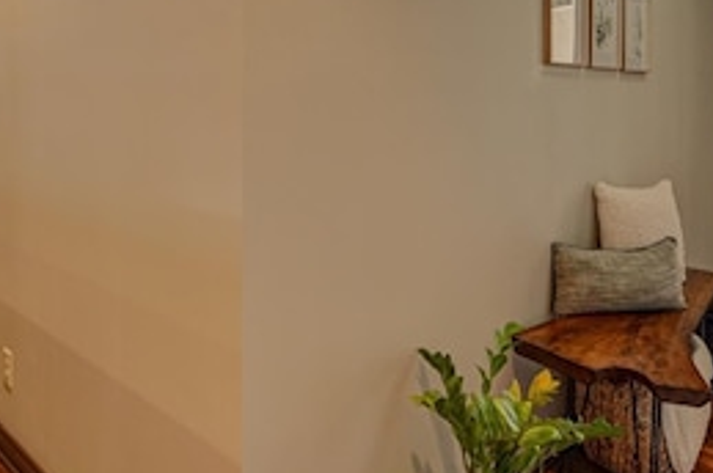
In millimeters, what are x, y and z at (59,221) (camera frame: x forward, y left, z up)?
(2029, 861, 74)

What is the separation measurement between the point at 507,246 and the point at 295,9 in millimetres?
1042

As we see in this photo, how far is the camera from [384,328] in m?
1.65

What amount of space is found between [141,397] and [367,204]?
718 mm

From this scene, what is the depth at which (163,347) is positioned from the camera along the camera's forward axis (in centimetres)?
161

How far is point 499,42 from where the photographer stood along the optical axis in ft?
6.09

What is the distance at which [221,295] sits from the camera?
1.40 metres

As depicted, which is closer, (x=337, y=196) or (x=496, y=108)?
(x=337, y=196)

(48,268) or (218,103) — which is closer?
(218,103)

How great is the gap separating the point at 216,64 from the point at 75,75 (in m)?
0.74

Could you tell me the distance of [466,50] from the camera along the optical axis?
1745mm

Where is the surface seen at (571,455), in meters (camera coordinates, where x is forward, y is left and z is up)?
(2.33, -0.72, -0.68)

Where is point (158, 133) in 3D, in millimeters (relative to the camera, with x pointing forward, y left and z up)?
(1538, 450, 255)

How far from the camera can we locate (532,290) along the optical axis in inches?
85.4

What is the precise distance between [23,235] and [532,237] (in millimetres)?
1646

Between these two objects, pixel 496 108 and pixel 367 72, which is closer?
pixel 367 72

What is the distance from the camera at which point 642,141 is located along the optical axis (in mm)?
2746

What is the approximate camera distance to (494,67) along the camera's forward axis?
185cm

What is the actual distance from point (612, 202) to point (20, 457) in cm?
215

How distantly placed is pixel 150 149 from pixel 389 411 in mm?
841

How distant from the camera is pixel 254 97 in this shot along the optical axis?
4.22 ft
